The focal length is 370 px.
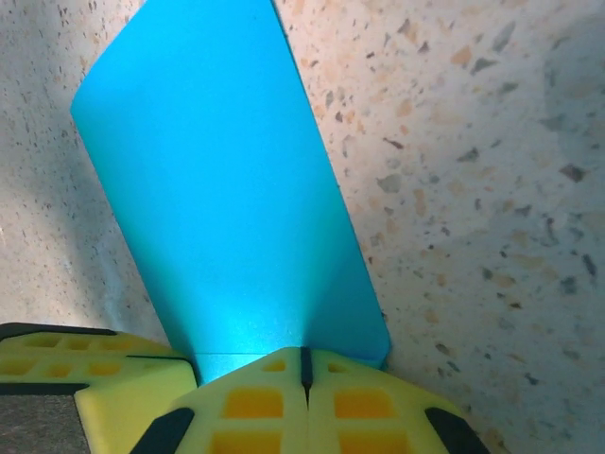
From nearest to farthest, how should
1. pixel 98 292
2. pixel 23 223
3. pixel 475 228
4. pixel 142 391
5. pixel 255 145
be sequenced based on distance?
pixel 475 228 → pixel 255 145 → pixel 142 391 → pixel 98 292 → pixel 23 223

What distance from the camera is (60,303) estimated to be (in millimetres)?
221

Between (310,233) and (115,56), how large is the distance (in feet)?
0.27

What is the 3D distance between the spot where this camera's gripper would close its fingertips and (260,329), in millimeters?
18

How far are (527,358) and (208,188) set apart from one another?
8.1cm

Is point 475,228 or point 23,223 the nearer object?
point 475,228

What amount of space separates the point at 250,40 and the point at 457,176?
0.169 ft

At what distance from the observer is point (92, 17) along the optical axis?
11.6 centimetres

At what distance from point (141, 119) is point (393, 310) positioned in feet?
0.30

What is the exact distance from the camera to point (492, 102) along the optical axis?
0.05 m

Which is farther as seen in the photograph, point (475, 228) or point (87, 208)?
point (87, 208)

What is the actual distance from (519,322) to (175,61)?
0.10 metres

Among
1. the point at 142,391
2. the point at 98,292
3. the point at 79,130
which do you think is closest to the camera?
the point at 142,391

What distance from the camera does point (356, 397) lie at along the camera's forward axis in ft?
0.23

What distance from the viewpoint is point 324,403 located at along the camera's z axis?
6.4cm

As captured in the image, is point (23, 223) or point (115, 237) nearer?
point (115, 237)

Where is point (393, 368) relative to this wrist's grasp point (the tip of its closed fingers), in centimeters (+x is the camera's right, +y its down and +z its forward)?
(1.8, -0.5, -1.4)

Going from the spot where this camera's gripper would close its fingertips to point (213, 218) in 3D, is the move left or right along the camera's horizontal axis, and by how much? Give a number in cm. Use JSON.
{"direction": "left", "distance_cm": 2.6}

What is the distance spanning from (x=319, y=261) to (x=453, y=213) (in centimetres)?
3.2

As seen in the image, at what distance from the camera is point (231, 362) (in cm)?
11.8

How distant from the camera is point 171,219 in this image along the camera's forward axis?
0.12 metres

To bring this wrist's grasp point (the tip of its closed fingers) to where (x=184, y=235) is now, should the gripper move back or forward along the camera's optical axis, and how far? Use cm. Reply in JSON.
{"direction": "forward", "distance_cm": 2.0}

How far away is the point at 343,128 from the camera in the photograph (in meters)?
0.07

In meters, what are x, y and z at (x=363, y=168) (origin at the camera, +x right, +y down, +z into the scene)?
(0.011, -0.012, 0.071)

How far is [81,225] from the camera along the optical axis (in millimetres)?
168

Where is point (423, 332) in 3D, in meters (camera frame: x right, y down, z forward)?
(0.023, 0.020, 0.072)

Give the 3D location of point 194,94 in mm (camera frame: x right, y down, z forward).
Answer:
(-28, -35, 94)
